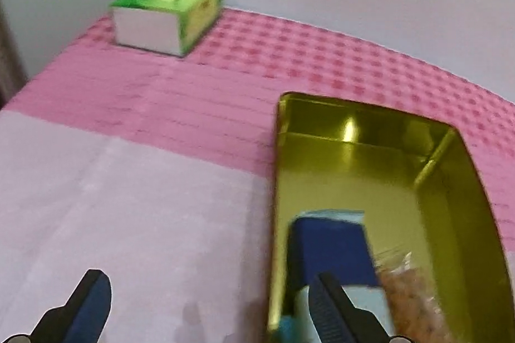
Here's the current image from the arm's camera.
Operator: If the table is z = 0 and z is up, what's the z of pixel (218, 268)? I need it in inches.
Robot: approx. 0.0 in
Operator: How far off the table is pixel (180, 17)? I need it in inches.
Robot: approx. 2.0 in
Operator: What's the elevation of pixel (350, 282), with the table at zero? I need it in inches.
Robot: approx. 1.4 in
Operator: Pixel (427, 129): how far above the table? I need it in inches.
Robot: approx. 1.6 in
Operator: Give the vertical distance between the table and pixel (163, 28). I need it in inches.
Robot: approx. 1.3 in
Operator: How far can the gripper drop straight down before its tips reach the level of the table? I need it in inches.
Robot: approx. 3.5 in
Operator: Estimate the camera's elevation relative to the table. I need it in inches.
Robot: approx. 8.4 in
